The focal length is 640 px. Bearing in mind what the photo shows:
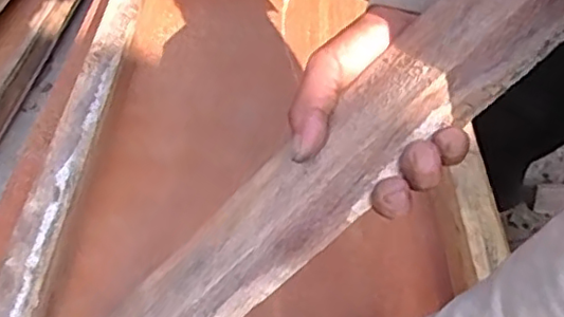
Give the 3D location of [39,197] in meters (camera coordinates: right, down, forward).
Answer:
(-0.204, 0.032, 0.534)

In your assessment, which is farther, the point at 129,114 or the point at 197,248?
the point at 129,114

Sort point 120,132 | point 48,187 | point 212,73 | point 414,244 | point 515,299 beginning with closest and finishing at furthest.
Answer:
point 515,299
point 48,187
point 414,244
point 120,132
point 212,73

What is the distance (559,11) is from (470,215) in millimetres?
273

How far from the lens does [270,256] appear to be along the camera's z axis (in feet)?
1.28

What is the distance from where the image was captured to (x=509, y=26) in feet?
1.08

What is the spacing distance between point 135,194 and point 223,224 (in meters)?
0.21

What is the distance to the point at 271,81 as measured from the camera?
29.81 inches

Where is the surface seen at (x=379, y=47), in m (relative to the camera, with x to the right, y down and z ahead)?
(0.058, -0.067, 0.387)

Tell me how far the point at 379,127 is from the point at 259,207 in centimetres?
9.3

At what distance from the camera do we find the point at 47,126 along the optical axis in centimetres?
68.4

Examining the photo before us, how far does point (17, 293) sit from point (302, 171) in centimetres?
24.1

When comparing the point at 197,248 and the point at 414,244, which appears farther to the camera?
the point at 414,244

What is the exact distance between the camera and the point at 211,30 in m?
0.83

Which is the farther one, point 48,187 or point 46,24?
point 46,24

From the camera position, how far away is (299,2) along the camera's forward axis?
89.0 cm

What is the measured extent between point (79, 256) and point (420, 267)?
0.30 meters

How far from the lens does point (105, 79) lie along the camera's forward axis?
648 mm

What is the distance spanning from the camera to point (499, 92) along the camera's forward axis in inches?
13.88

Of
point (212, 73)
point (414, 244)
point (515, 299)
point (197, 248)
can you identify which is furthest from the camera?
point (212, 73)

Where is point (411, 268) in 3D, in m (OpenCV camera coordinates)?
(0.114, 0.098, 0.591)

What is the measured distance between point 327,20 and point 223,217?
49.8 centimetres

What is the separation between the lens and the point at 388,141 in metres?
0.36
